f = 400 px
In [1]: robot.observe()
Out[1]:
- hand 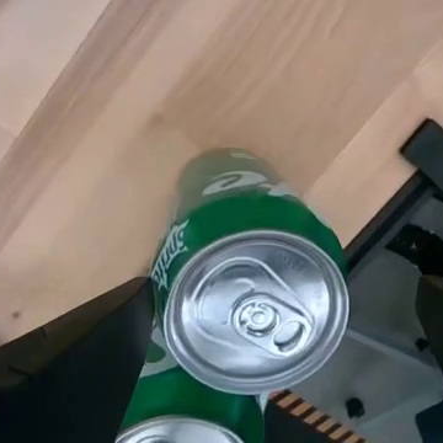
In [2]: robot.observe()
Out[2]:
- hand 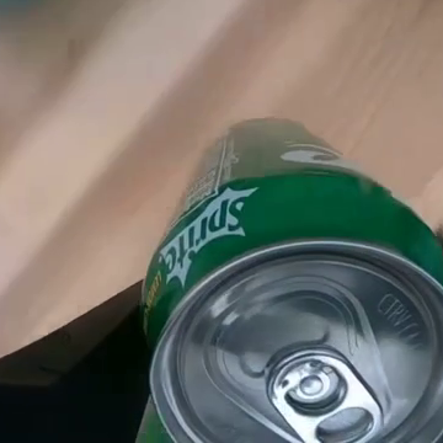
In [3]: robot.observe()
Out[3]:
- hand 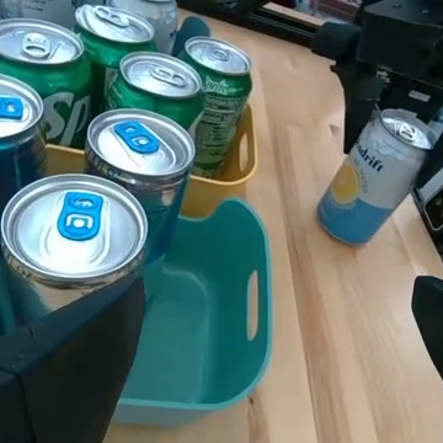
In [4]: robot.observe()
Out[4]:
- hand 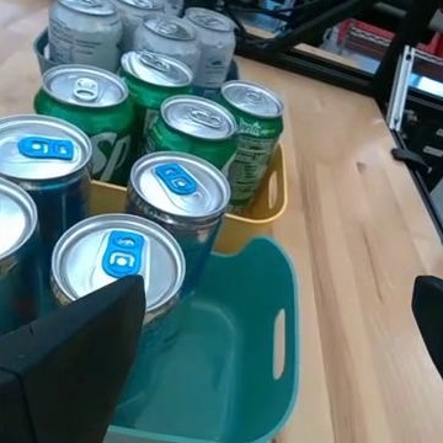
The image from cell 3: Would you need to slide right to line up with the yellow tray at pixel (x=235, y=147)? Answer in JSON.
{"result": false}
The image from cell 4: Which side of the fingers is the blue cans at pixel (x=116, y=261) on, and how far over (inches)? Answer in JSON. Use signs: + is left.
{"left_in": 2.6}
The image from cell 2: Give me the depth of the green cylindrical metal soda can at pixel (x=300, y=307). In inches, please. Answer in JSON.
{"result_in": 2.7}
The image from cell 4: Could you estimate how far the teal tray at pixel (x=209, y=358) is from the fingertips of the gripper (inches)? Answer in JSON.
{"result_in": 8.1}
